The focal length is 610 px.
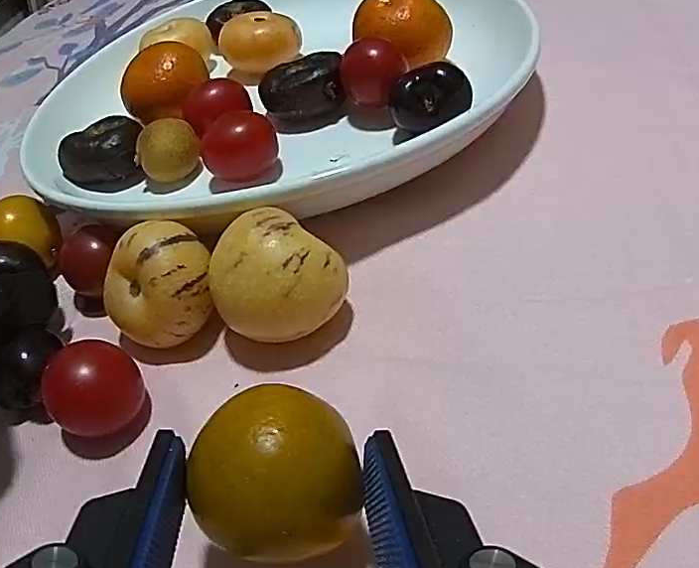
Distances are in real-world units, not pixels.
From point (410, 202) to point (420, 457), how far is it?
0.104 metres

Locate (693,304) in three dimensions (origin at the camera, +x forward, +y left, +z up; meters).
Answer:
(0.165, -0.105, -0.006)

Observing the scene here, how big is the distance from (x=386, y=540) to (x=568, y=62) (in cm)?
26.4

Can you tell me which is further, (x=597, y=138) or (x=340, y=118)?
(x=340, y=118)

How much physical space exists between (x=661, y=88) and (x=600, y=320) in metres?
0.147

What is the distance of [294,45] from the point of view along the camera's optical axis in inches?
11.96

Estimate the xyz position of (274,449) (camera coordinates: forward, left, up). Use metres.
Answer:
(0.108, 0.013, -0.030)

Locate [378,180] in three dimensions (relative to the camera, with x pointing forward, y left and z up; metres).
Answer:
(0.198, -0.010, 0.034)

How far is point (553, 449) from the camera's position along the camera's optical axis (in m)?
0.145

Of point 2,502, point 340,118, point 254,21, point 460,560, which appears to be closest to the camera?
point 460,560

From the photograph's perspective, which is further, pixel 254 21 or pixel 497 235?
pixel 254 21

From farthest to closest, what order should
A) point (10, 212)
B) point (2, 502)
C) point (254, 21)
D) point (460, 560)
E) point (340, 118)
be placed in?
point (254, 21) > point (340, 118) > point (10, 212) > point (2, 502) > point (460, 560)

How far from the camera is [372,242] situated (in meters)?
0.213

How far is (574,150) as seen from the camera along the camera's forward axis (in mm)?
229

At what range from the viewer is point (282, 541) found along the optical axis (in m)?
0.107

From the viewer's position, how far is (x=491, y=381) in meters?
0.164

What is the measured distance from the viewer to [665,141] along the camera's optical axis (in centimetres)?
22.1

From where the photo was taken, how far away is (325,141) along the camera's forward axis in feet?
0.831

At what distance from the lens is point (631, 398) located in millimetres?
149

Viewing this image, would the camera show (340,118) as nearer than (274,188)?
No

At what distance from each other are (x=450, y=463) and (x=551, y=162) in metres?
0.131

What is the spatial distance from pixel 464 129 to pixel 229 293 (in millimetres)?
93

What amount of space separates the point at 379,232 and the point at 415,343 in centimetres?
5.2
